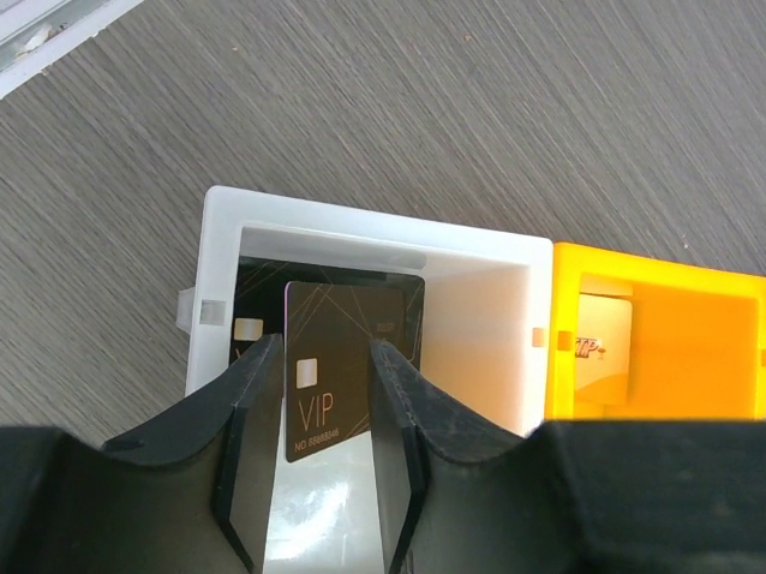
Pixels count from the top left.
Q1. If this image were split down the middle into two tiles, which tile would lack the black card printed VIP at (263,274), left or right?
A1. right

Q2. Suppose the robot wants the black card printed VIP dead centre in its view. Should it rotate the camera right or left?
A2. left

